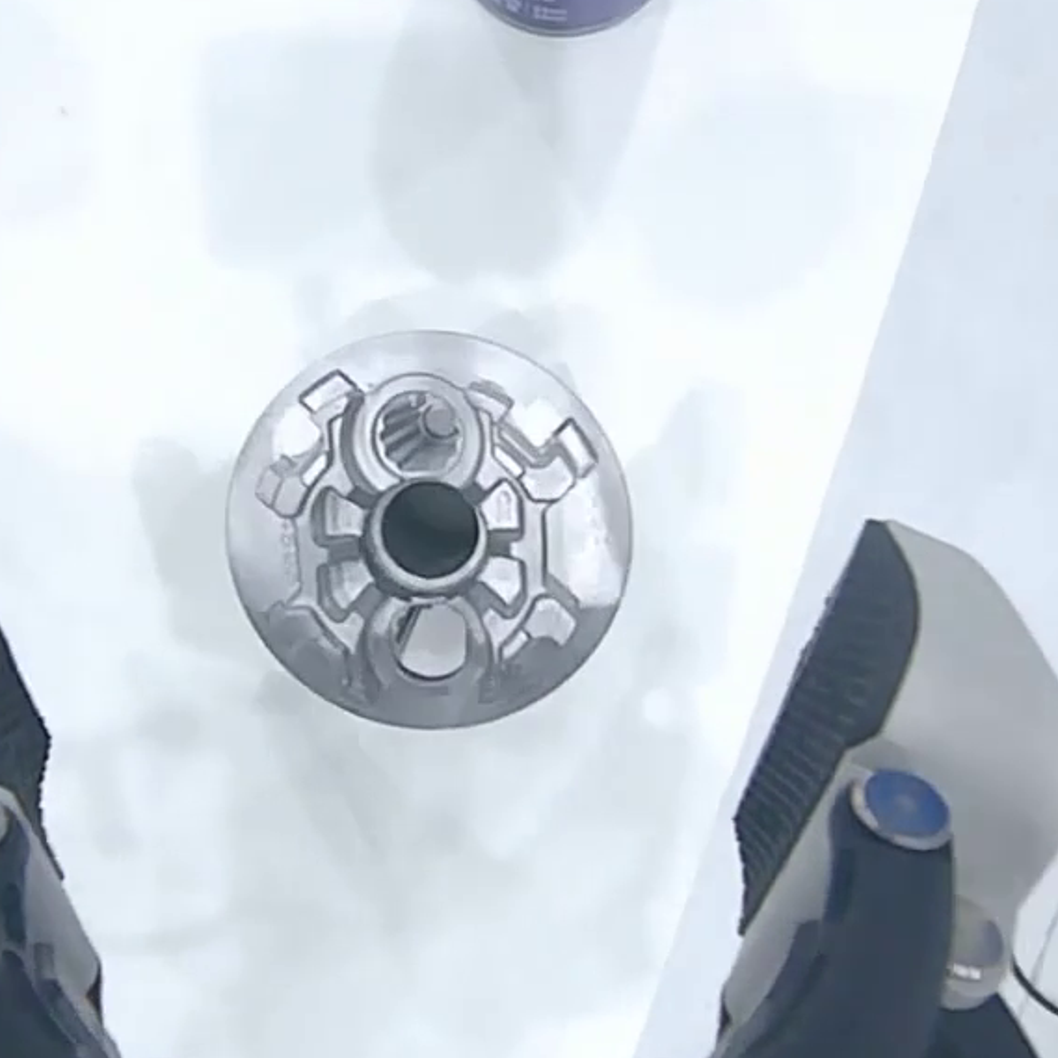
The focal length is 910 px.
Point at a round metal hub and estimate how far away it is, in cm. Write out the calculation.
Location: (432, 530)
Edge pixels: (227, 529), (631, 529)
Span in the image = 631 - 227 = 404 px
Actual span ~ 5.6 cm
Depth = focal length * actual span / span in the image = 910 * 5.6 / 404 = 12.6 cm
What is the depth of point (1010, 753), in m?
0.081
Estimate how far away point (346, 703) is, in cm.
13.1
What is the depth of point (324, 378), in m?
0.123
